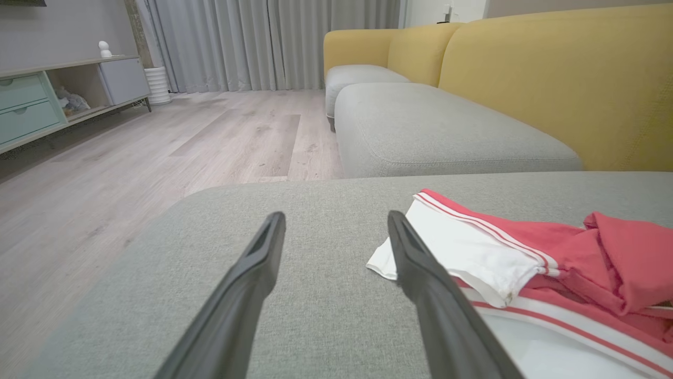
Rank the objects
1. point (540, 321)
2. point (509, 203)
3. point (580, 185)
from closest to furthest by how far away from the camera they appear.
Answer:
point (540, 321)
point (509, 203)
point (580, 185)

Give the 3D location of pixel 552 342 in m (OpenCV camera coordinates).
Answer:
(0.160, 0.106, 0.182)

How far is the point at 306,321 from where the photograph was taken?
0.676 ft

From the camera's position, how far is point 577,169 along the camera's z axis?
62.0 centimetres

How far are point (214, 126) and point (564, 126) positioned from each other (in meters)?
2.107

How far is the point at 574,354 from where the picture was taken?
170 millimetres

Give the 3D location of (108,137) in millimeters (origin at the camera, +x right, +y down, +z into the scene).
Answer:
(-1668, -460, 1816)

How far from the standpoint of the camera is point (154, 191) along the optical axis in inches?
45.34

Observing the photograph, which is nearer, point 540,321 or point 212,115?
point 540,321

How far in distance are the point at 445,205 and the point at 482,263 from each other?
0.392 ft

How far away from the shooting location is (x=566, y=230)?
0.748 ft

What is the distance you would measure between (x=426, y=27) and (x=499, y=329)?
2040 millimetres

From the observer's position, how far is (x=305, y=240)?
289 mm

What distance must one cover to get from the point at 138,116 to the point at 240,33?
1.617 metres

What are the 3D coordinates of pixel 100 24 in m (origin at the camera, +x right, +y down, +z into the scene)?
(-2.157, -1.608, 2.196)

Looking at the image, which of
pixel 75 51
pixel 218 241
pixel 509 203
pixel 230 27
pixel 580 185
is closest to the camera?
pixel 218 241

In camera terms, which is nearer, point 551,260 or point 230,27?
point 551,260

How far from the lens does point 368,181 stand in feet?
1.422

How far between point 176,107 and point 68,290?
2.443 metres

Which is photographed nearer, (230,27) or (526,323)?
(526,323)

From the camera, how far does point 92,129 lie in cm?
201.9

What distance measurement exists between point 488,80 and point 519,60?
0.172 m

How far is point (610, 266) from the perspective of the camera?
0.193 m
